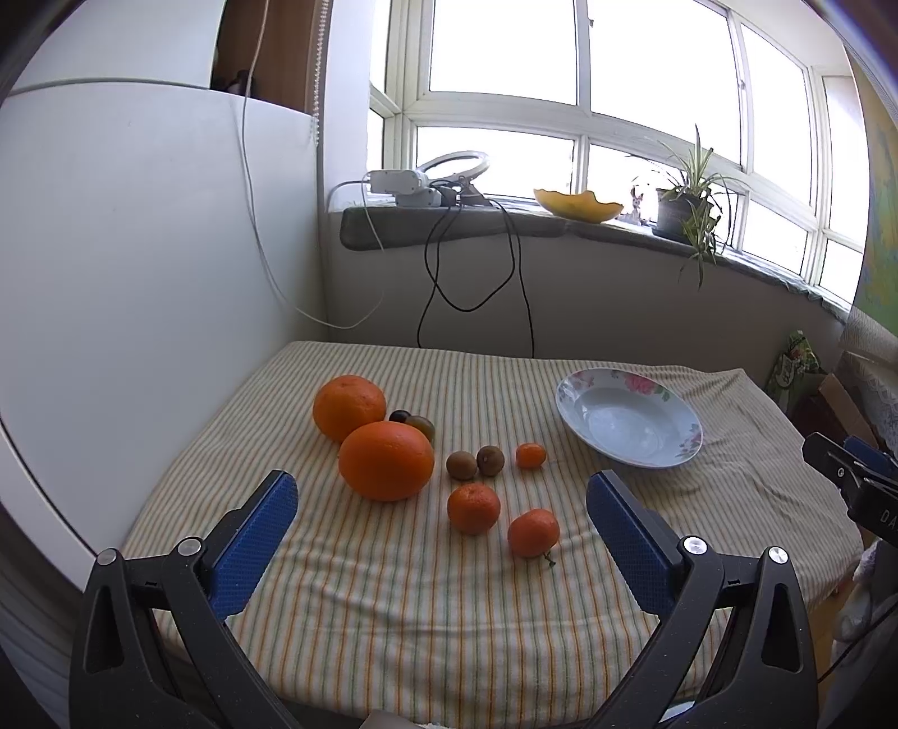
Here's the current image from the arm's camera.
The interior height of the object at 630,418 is 2.7 cm.
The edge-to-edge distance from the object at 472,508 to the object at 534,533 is 1.3 cm.
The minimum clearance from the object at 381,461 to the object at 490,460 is 4.7 cm.
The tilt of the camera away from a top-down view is 61 degrees.
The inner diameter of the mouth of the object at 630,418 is 15.9 cm.
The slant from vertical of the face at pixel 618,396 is 63 degrees.
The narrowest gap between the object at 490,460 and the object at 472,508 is 4.1 cm.
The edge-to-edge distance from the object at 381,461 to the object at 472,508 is 2.3 cm.
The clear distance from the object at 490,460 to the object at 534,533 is 7.0 cm.
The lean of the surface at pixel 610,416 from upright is 83 degrees.
